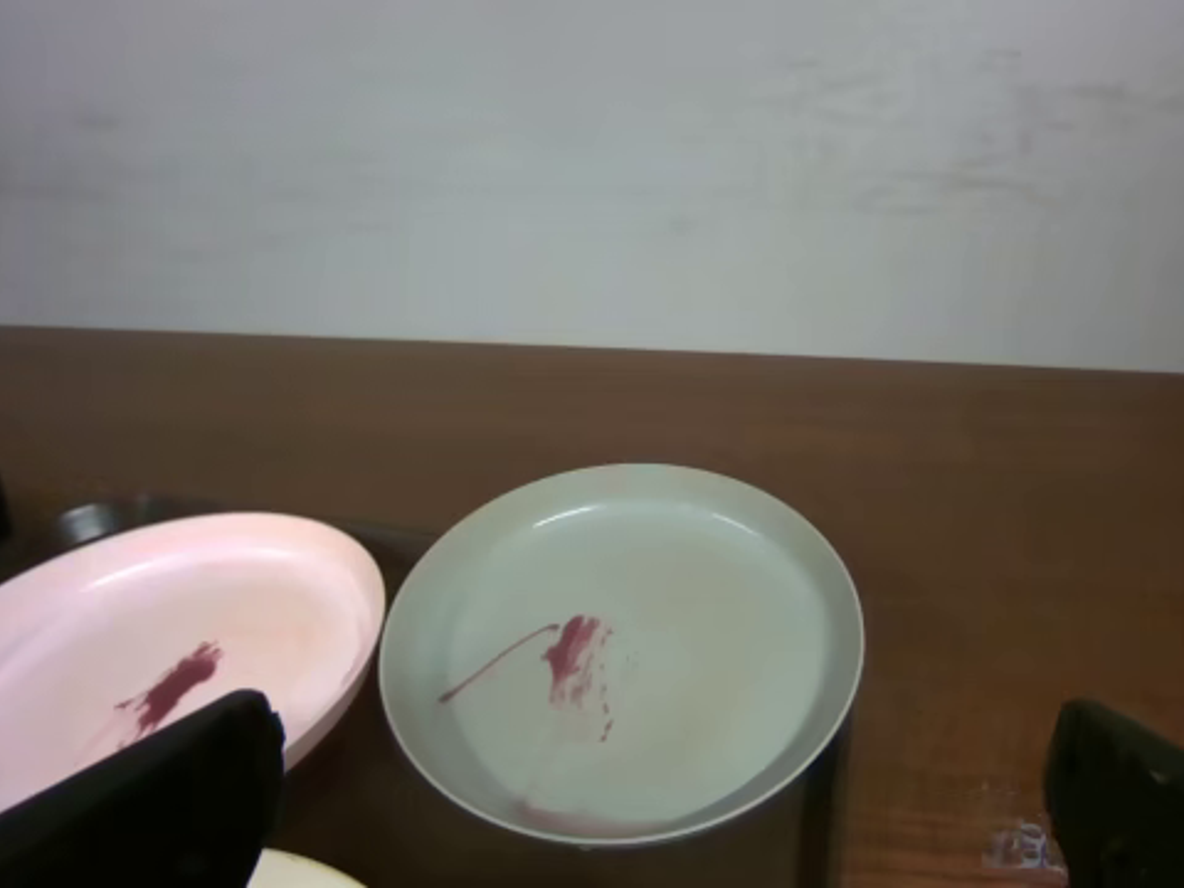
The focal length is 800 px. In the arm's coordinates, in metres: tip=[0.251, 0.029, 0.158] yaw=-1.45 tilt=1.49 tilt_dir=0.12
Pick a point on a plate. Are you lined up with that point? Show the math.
Plate: at (625, 632)
Going straight down, the gripper lands: below the image
Error right in the image ≈ -0.019 m
Error up in the image ≈ 0.187 m
Image right, in the arm's axes = (cos(yaw), sin(yaw)) = (cos(-1.45), sin(-1.45)) = (0.121, -0.993)
Image up, in the arm's axes = (-sin(yaw), cos(yaw)) = (0.993, 0.121)
Move = error right × image right + error up × image up = -0.019 × (0.121, -0.993) + 0.187 × (0.993, 0.121) = (0.183, 0.041) m
Goal = tip + move = (0.251, 0.029) + (0.183, 0.041) = (0.434, 0.070) m
Distance to move = √(0.183² + 0.041²) = 0.188 m
Lined up (within 0.02 m)? 0.188 ≥ 0.02, so no
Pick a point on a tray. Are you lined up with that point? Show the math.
Tray: at (373, 822)
Going straight down, the gripper lands: below the image
Error right in the image ≈ -0.101 m
Error up in the image ≈ 0.107 m
Image right, in the arm's axes = (cos(yaw), sin(yaw)) = (cos(-1.45), sin(-1.45)) = (0.121, -0.993)
Image up, in the arm's axes = (-sin(yaw), cos(yaw)) = (0.993, 0.121)
Move = error right × image right + error up × image up = -0.101 × (0.121, -0.993) + 0.107 × (0.993, 0.121) = (0.094, 0.113) m
Goal = tip + move = (0.251, 0.029) + (0.094, 0.113) = (0.345, 0.142) m
Distance to move = √(0.094² + 0.113²) = 0.147 m
Lined up (within 0.02 m)? 0.147 ≥ 0.02, so no
